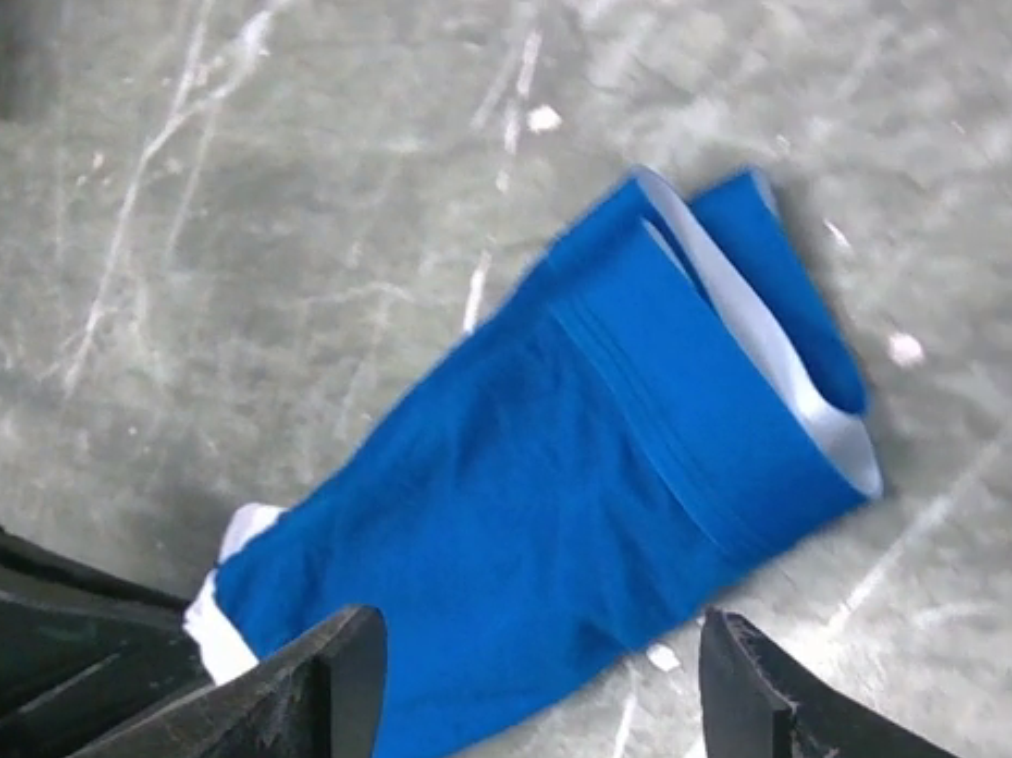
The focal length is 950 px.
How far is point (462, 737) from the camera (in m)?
0.255
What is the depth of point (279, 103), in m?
0.297
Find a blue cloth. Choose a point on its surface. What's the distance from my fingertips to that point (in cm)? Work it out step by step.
Where the fingertips would meet: at (542, 631), depth ≈ 14.9 cm
Blue cloth: at (590, 471), depth ≈ 21.7 cm
Ahead = object depth − fingertip depth = 21.7 − 14.9 = 6.8 cm
Right of the fingertips ≈ 0.9 cm
Down from the fingertips ≈ -2.8 cm
Distance = √(ahead² + right² + down²) = √(6.8² + 0.9² + (-2.8)²) = 7.4 cm
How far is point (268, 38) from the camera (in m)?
0.298
